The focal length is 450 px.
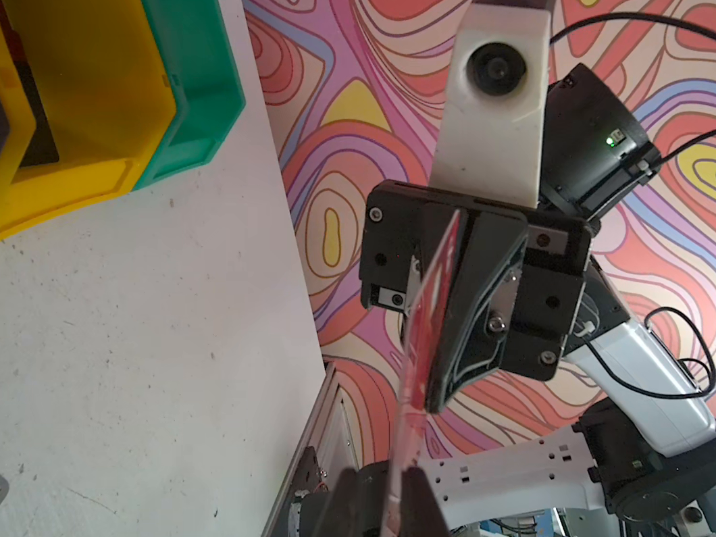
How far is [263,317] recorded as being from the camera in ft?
1.841

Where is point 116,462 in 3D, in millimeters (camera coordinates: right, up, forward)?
(-153, -115, 305)

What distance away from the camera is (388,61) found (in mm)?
701

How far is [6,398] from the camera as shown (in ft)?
0.784

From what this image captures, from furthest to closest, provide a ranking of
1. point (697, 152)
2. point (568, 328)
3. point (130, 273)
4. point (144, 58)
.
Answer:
point (697, 152) > point (130, 273) > point (144, 58) > point (568, 328)

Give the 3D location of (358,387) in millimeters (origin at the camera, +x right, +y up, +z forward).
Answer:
(4, -201, 845)

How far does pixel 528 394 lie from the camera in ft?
2.641

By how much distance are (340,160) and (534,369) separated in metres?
0.583

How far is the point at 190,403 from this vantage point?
0.391 meters

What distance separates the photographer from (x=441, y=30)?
679mm

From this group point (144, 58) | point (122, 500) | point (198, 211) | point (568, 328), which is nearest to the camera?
point (568, 328)

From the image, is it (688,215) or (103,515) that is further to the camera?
(688,215)

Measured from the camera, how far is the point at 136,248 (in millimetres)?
350

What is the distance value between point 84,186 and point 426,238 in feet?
0.633

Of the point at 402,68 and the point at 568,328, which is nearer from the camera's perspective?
the point at 568,328

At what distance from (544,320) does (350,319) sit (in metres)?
0.610

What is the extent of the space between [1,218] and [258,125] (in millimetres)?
466

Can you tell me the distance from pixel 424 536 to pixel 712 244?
33.20 inches

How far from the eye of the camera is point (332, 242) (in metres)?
0.784

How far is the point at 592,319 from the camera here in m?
0.315

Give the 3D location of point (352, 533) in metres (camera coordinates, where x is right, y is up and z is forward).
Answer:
(-0.001, -0.040, 0.077)

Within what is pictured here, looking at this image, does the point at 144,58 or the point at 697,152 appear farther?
the point at 697,152

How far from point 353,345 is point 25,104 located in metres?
0.689
